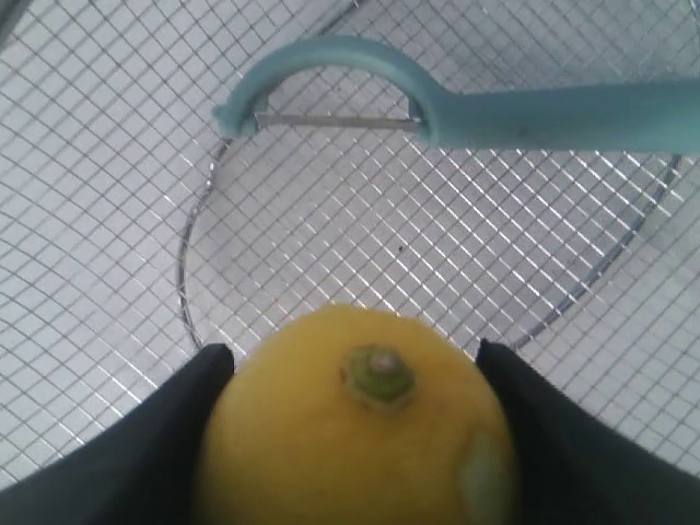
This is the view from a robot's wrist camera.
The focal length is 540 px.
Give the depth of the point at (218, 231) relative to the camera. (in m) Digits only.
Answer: 0.189
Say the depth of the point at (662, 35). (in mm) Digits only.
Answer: 189
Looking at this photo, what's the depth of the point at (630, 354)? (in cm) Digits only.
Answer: 19.4
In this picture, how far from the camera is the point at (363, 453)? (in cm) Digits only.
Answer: 8.0
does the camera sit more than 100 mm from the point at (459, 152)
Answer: yes
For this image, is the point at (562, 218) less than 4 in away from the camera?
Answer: no
